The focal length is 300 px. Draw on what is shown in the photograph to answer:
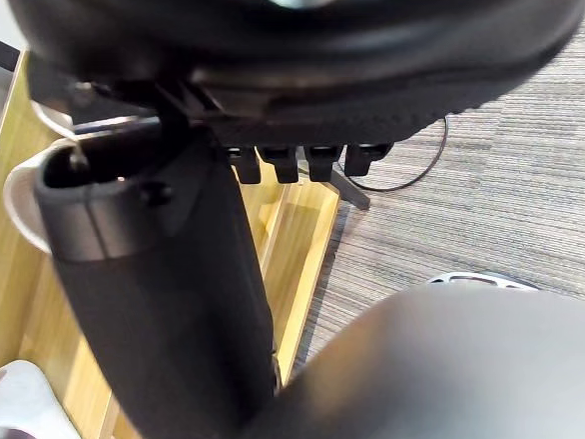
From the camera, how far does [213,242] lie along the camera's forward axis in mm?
50

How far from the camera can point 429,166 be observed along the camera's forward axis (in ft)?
1.847

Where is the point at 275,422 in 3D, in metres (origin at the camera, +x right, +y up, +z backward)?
(-0.003, -0.040, -0.058)

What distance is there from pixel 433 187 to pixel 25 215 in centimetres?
58.0

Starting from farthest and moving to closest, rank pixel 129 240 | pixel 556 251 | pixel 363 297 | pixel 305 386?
pixel 363 297 > pixel 556 251 > pixel 305 386 > pixel 129 240

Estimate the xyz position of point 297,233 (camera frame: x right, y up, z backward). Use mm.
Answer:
(11, -27, -554)

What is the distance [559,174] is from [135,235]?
607 millimetres

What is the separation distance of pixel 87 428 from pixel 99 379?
4.8 cm

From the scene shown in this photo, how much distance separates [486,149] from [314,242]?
1.105 ft

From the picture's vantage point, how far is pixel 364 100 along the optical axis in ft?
0.160

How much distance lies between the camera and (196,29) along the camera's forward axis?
0.039 meters

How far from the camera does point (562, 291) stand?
433 millimetres

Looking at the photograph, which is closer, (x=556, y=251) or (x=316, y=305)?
(x=556, y=251)

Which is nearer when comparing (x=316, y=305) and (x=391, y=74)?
(x=391, y=74)

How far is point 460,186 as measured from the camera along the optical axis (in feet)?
1.738

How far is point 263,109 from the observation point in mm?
49

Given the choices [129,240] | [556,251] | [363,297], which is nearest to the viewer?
[129,240]

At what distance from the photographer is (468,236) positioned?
1.669 ft

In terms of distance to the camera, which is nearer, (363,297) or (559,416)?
(559,416)

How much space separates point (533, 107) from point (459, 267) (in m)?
0.290

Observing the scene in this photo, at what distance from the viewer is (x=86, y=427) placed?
0.266 m

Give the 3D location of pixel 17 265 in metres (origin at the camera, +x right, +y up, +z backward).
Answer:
(-0.329, -0.055, -0.348)

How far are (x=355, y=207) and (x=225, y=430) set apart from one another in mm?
592
